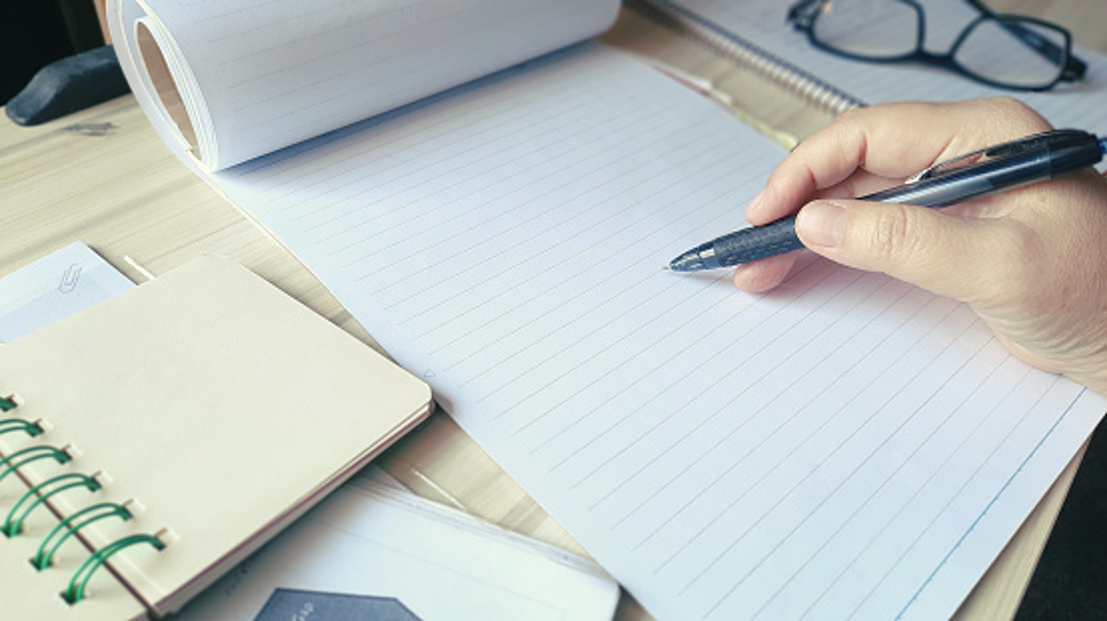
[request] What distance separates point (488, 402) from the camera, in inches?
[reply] Estimated at 9.7 in.
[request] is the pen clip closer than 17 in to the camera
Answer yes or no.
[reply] yes
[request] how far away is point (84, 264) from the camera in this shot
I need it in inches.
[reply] Looks like 10.3 in.
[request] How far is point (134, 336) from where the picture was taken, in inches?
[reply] It's roughly 9.3 in from the lens.
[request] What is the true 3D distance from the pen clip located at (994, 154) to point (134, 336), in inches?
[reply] Estimated: 8.0 in.
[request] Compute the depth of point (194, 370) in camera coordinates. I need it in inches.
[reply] Its depth is about 9.1 in.
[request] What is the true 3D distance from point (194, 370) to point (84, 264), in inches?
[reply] Estimated: 2.1 in.
